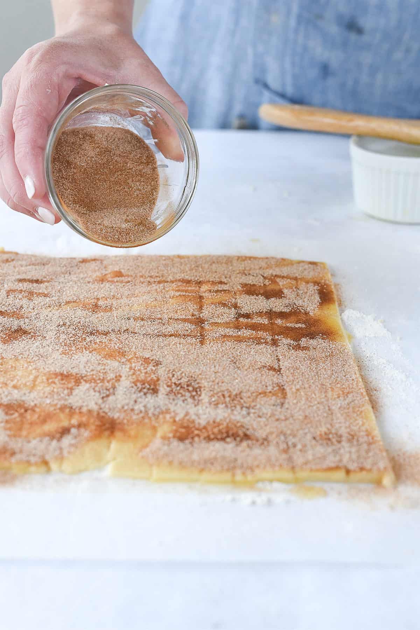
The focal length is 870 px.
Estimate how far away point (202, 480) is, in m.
0.390
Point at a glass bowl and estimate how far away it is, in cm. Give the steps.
Pixel: (152, 131)
Edges: (81, 95), (189, 203)
Size in pixels = √((189 - 81)² + (203 - 95)²) = 153 px
True size ≈ 8.3 cm
Distance from the camera = focal length × true size / size in pixels = 870 × 8.3 / 153 = 47.2 cm
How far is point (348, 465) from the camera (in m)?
0.392
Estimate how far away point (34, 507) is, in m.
0.382
